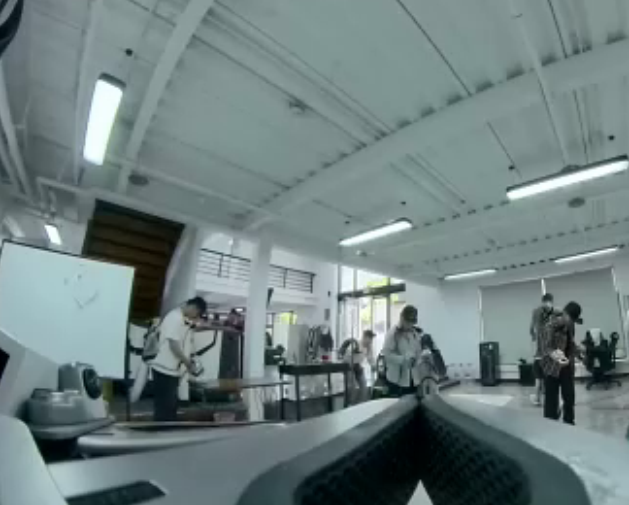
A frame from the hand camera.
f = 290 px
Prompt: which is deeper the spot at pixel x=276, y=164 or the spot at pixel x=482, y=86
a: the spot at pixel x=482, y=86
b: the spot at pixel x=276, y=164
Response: b: the spot at pixel x=276, y=164

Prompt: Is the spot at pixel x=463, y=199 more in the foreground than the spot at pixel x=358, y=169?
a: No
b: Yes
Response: a: No

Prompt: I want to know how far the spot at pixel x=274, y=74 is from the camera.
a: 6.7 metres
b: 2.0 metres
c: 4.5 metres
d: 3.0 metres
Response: b: 2.0 metres

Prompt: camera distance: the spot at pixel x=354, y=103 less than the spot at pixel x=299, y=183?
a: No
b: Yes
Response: b: Yes

